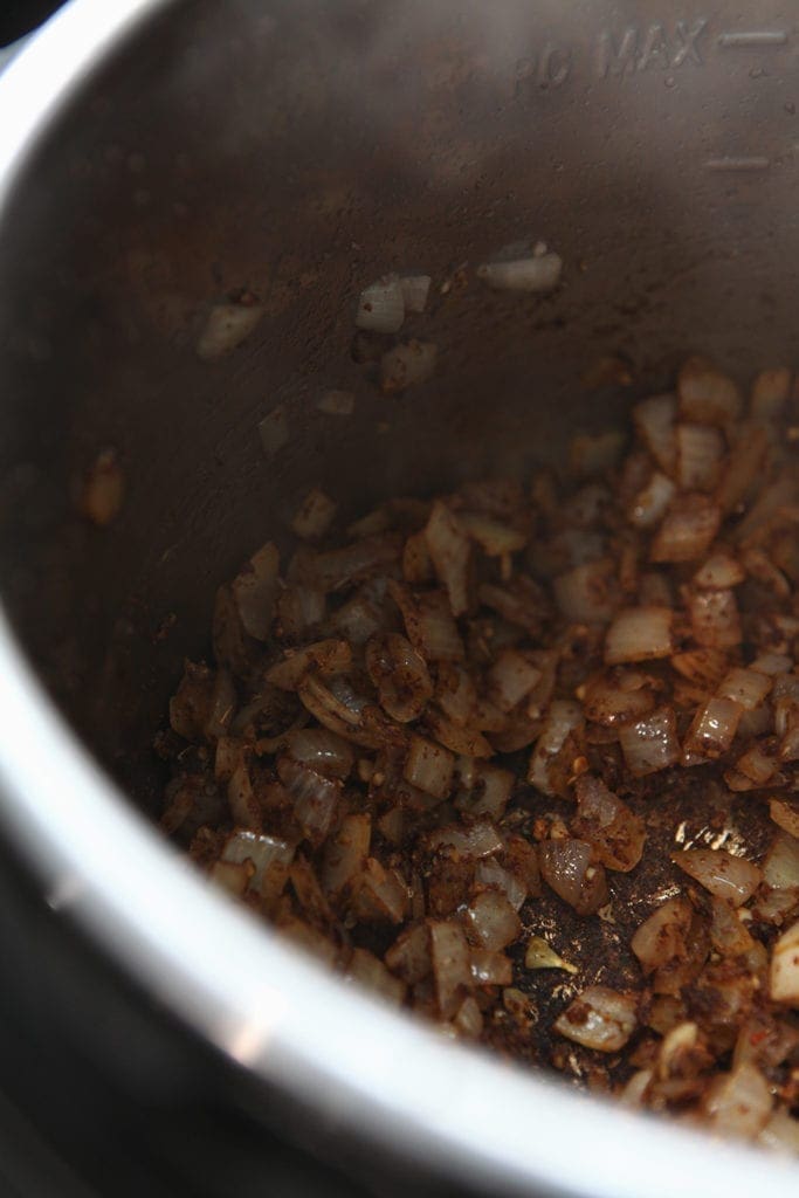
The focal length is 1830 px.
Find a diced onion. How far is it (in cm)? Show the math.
Location: (720, 872)
Opposite edges: (672, 853), (756, 888)
Apparent size = √((756 − 672)² + (888 − 853)²) = 91 px
Physical size ≈ 1.3 cm
Depth = focal length × physical size / apparent size = 1830 × 1.3 / 91 = 26.1 cm
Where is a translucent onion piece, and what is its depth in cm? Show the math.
Location: (449, 555)
Opposite edges: (438, 502), (461, 614)
Apparent size = √((461 − 438)² + (614 − 502)²) = 114 px
Physical size ≈ 1.8 cm
Depth = focal length × physical size / apparent size = 1830 × 1.8 / 114 = 28.9 cm
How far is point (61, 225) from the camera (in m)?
0.212
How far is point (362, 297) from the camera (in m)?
0.259
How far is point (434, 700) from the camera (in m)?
0.272
